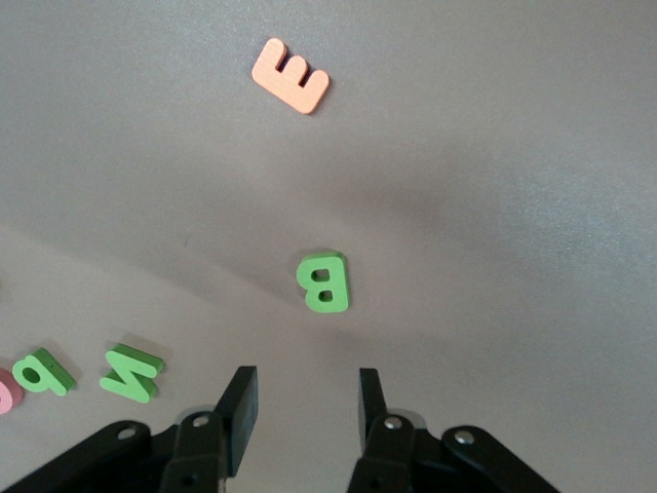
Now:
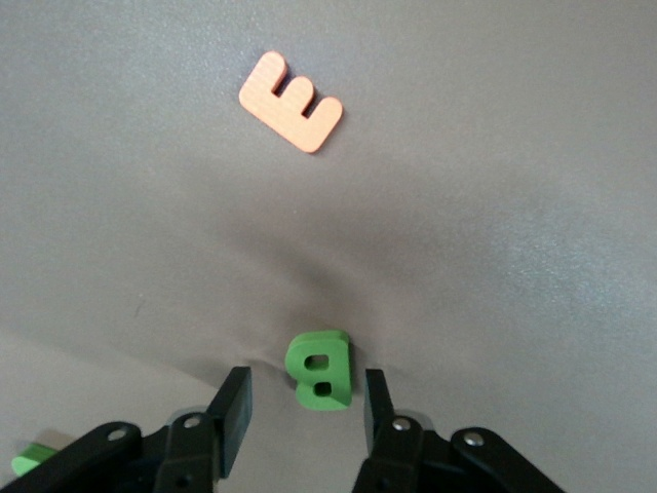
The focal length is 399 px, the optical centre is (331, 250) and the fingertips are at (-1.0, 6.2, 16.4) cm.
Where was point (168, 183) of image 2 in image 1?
[203, 142]
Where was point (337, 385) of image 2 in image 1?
[336, 293]
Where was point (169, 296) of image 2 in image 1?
[209, 229]
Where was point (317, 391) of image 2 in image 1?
[321, 297]
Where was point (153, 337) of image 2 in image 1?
[199, 260]
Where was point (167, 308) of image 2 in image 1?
[208, 238]
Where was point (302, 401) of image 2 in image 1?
[310, 305]
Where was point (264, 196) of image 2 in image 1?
[274, 149]
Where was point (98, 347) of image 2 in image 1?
[159, 270]
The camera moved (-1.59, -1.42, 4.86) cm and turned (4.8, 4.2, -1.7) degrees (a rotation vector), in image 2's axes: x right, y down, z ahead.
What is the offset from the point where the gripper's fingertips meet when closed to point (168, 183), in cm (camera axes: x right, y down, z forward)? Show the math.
In image 1: (203, 142)
Lens distortion: small
Corrected for the turn = (203, 142) rotated by (-4.8, -4.2, 1.7) degrees = (176, 171)
Shift in y = 171 − 183 = -12 px
Pixels from centre = 171 − 250 = -79 px
Depth = (focal length × move down − pixels from centre × move ahead) / shift = (399 × (-1.42) − (-79) × 4.86) / (-12) = (-566.58 − (-383.94)) / (-12) = -182.64 / (-12) = 15.2 cm
Right of the camera = (x − centre x) × depth / focal length = (168 − 331) × 15.2 / 399 = -6.2 cm
Down from the camera = (y − centre y) × depth / focal length = (183 − 250) × 15.2 / 399 = -2.6 cm
From the fingertips = (right, down, depth) − fingertips = (-6.2, -2.6, 15.2) − (-1.0, 6.2, 16.4) = (-5.2, -8.8, -1.2) cm
Between the fingers? no
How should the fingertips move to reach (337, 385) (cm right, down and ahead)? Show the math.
In image 1: (336, 293)
Lens distortion: small
Corrected for the turn = (336, 293) rotated by (-4.8, -4.2, 1.7) degrees = (305, 327)
Shift in y = 327 − 385 = -58 px
Pixels from centre = 327 − 250 = 77 px
Depth = (focal length × move down − pixels from centre × move ahead) / shift = (399 × (-1.42) − 77 × 4.86) / (-58) = (-566.58 − 374.22) / (-58) = -940.8 / (-58) = 16.2 cm
Right of the camera = (x − centre x) × depth / focal length = (337 − 331) × 16.2 / 399 = 0.2 cm
Down from the camera = (y − centre y) × depth / focal length = (385 − 250) × 16.2 / 399 = 5.5 cm
From the fingertips = (right, down, depth) − fingertips = (0.2, 5.5, 16.2) − (-1.0, 6.2, 16.4) = (1.2, -0.7, -0.2) cm
Between the fingers? yes
